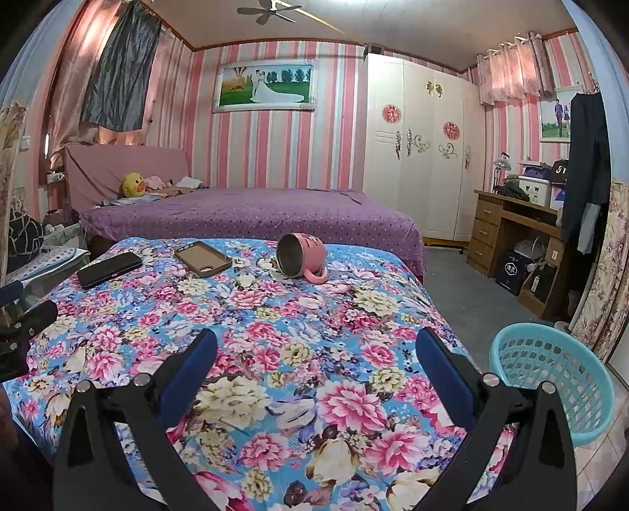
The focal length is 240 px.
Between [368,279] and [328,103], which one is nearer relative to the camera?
[368,279]

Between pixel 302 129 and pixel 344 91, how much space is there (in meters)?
0.776

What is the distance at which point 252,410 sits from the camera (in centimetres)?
17.2

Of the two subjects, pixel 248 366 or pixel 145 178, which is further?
pixel 145 178

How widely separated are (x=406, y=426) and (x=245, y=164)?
3.166 meters

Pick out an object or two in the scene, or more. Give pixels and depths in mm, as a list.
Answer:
- brown phone case [202, 258]: 472 mm
- floral bedspread [274, 334]: 276 mm
- black phone [109, 269]: 359 mm
- pink mug [300, 256]: 432 mm

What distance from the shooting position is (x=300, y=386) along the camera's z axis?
20.5cm

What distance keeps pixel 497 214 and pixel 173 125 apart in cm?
374.4

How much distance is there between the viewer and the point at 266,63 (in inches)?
93.13

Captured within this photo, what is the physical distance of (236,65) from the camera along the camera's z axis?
2.345 meters

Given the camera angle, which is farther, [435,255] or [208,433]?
[435,255]

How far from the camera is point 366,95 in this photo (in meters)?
2.128

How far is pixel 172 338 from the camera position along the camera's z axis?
24.3 centimetres

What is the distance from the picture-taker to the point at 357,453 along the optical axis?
5.55 inches

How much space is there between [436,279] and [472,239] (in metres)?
0.789

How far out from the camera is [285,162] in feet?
9.419

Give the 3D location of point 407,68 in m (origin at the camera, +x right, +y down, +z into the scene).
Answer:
(1.040, -2.114, 1.939)

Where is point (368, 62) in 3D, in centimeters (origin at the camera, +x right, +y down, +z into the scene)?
(58.5, -211.4, 193.1)
